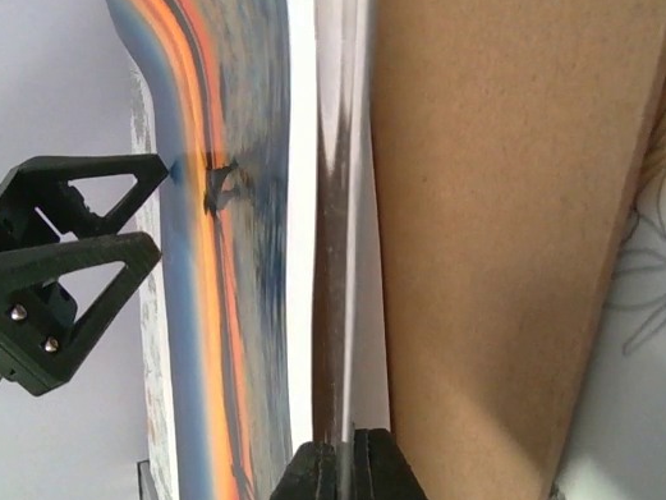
I'd like the distance from the camera to the spot at (425,68). Tell me briefly.

The spot at (425,68) has a depth from the camera of 11 centimetres.

Estimate the camera's range to the spot at (24,59). Tell me briefly.

The spot at (24,59) sits 48 centimetres from the camera.

distance from camera to the spot at (465,352)? Tell me briefly.

The spot at (465,352) sits 11 centimetres from the camera.

